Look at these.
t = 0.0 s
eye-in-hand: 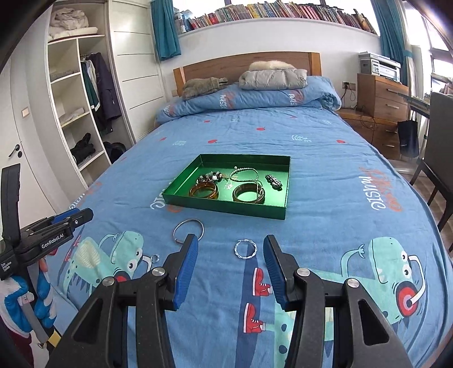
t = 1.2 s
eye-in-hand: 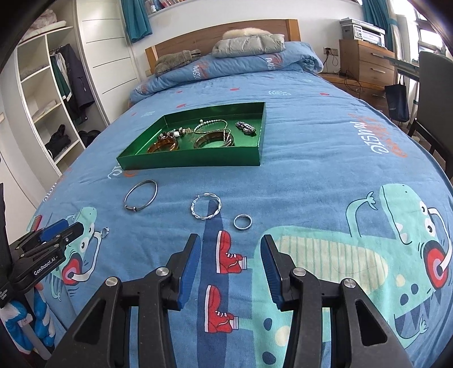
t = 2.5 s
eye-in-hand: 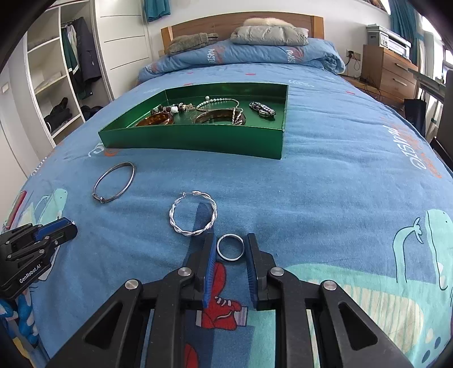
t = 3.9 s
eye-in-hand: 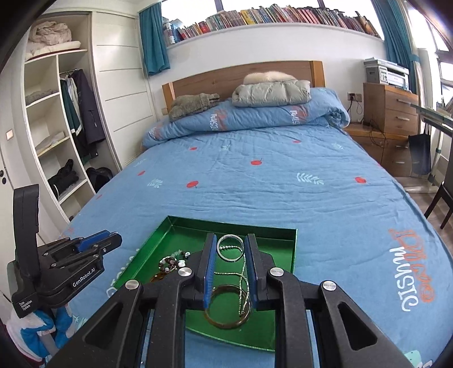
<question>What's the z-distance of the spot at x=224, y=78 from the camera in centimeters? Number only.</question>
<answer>136.1</answer>
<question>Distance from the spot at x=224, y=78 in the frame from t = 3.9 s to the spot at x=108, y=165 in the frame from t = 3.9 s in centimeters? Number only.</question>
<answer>135.1</answer>
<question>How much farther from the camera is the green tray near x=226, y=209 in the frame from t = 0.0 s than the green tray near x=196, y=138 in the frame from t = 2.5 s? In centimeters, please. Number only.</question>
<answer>18.8</answer>
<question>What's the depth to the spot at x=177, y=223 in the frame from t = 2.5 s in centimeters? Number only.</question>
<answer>13.3</answer>
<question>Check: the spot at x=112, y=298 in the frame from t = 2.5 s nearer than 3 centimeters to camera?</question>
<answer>no</answer>
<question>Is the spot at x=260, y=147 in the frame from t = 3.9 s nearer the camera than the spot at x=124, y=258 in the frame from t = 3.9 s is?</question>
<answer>no</answer>
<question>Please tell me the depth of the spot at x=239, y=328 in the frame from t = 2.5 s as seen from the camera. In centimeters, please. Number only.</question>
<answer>8.2</answer>
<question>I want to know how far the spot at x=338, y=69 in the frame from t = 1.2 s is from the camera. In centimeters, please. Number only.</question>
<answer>121.5</answer>
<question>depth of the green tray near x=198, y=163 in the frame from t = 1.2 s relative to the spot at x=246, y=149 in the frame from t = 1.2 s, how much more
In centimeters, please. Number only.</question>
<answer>3.7</answer>
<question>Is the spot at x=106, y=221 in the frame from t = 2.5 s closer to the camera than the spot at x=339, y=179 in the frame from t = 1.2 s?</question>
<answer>yes</answer>
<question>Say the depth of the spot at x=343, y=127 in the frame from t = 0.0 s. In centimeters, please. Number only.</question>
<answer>78.3</answer>
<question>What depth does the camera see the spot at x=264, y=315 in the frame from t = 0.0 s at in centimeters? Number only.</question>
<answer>20.6</answer>
